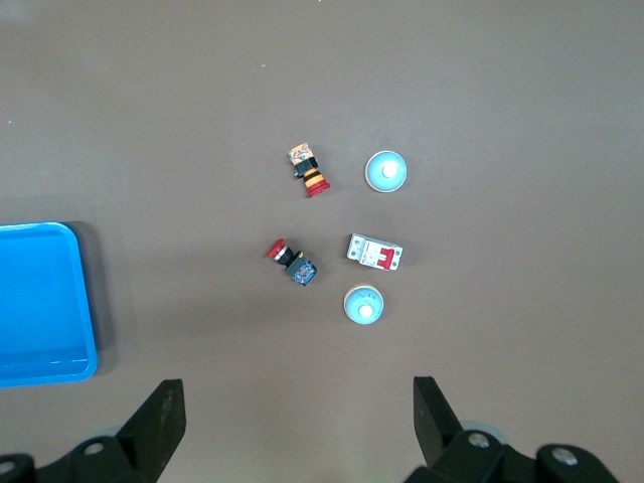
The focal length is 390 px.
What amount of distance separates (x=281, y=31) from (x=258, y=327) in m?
0.469

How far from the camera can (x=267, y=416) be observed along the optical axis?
0.677 meters

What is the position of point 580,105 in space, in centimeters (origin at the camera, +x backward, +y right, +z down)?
(-60.0, 39.8, -21.5)

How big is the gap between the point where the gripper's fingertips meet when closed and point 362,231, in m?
0.477

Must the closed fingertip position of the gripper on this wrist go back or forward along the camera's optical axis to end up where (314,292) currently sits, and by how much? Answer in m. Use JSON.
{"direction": "forward", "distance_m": 0.480}

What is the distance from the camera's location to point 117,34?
587 millimetres

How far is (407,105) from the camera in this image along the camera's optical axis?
0.601m

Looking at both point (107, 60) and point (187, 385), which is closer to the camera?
point (107, 60)

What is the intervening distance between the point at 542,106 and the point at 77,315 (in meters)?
0.825

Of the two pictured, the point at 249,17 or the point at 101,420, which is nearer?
the point at 249,17

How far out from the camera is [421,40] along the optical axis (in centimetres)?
58.7

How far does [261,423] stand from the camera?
2.226 feet

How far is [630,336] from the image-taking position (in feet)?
2.144

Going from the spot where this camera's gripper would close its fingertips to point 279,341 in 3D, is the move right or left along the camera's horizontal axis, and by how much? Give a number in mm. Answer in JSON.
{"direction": "left", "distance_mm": 65}

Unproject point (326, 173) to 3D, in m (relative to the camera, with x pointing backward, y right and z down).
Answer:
(-0.616, 0.004, -0.110)

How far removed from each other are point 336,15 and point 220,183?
31.0cm

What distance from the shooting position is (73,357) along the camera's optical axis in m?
0.657

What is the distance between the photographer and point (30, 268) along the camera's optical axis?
635mm

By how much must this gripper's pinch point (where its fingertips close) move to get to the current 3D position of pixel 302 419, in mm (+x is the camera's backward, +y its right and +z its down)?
(-514, -27, 248)

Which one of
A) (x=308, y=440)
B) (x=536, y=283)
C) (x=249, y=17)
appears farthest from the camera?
(x=308, y=440)

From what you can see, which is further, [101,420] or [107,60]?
[101,420]

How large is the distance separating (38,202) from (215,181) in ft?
0.952

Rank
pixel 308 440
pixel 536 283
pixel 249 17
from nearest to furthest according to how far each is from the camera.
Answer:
pixel 249 17
pixel 536 283
pixel 308 440

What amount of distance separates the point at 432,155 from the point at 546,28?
0.253 meters

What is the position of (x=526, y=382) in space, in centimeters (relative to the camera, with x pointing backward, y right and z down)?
(-66.6, 34.9, 24.1)

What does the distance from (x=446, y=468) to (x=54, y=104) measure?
73.1 cm

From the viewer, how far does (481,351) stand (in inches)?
25.91
